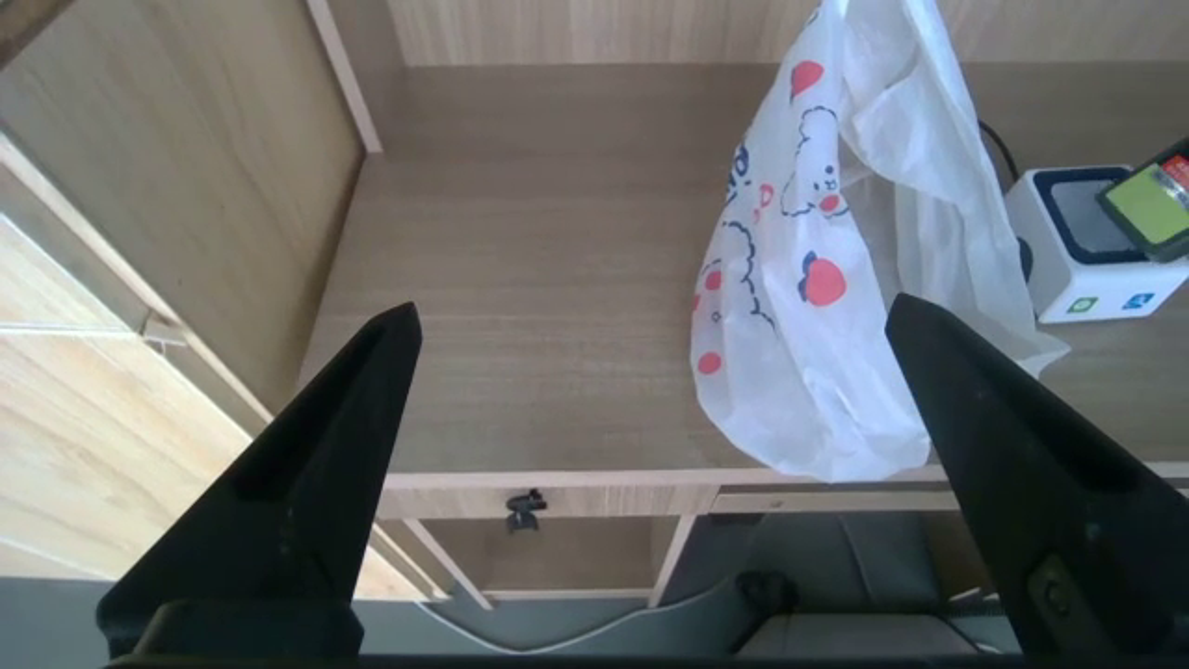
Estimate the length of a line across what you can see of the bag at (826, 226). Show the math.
Physical size ~ 25.5 cm
Opposite edges: (773, 86), (918, 465)
Apparent size = sqrt((918 - 773)**2 + (465 - 86)**2) = 406 px
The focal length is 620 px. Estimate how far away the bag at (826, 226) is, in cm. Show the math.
Depth = focal length * physical size / apparent size = 620 * 25.5 / 406 = 38.9 cm
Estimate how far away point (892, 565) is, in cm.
108.2
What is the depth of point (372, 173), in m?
0.59
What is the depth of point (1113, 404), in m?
0.46
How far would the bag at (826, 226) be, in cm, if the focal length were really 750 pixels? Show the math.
Depth = focal length * physical size / apparent size = 750 * 25.5 / 406 = 47.1 cm
